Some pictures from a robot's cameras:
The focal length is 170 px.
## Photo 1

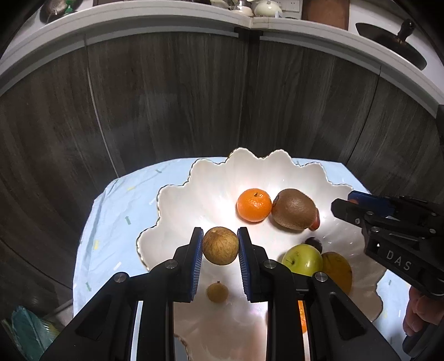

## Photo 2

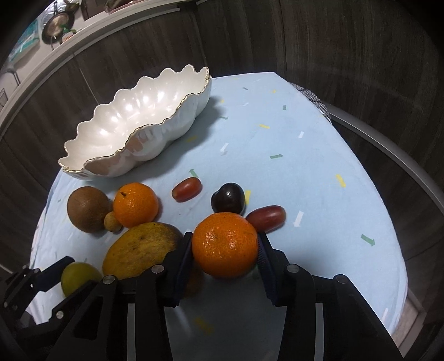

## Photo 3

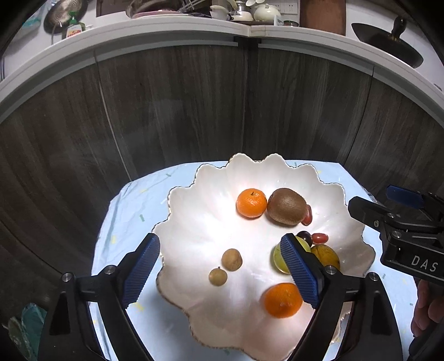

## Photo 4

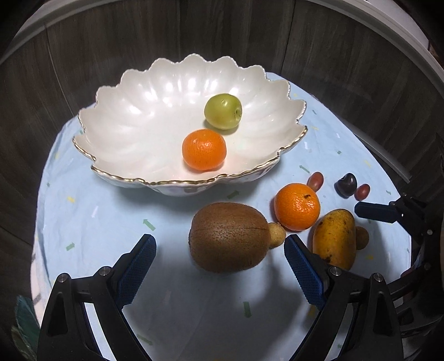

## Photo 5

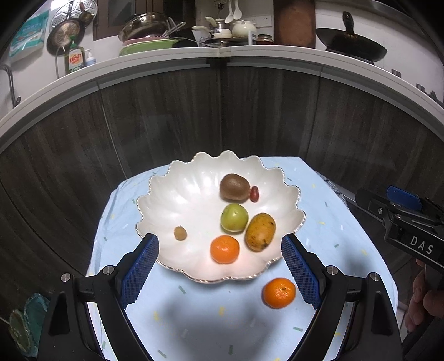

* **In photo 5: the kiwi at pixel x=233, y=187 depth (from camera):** 32.3 cm.
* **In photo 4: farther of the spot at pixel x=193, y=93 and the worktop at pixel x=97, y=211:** The spot at pixel x=193, y=93.
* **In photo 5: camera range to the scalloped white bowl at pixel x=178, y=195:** 34.7 cm.
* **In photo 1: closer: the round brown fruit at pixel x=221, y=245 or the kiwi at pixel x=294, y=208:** The round brown fruit.
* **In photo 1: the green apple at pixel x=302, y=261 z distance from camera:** 14.6 cm.
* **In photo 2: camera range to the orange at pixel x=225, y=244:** 9.5 cm.
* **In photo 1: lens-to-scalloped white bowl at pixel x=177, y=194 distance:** 18.9 cm.
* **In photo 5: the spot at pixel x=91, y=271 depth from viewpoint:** 22.0 cm.
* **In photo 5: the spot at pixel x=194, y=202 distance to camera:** 35.2 cm.
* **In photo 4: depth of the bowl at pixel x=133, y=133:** 20.8 cm.
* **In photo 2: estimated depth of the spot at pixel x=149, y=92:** 30.1 cm.
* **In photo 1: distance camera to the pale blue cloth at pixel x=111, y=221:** 21.4 cm.
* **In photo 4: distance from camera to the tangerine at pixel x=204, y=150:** 15.4 cm.
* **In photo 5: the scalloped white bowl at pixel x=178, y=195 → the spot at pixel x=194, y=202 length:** 3.8 cm.
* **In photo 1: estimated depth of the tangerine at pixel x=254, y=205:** 20.9 cm.
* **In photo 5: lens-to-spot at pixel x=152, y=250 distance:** 9.9 cm.
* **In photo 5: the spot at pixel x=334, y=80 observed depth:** 30.0 cm.
